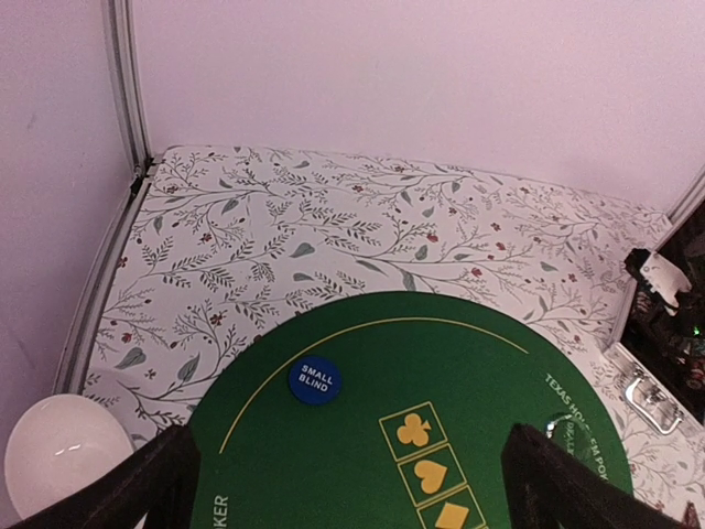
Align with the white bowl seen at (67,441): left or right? Easy: left.
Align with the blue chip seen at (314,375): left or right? Easy: left.
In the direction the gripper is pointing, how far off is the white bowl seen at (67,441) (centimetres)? About 7.0 centimetres, forward only.
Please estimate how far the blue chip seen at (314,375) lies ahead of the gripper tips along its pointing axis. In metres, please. Roughly 0.196 metres ahead of the tips.
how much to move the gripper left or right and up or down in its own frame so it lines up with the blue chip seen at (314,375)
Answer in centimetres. It's 3.4 centimetres to the left and 15.5 centimetres down in the gripper's frame.
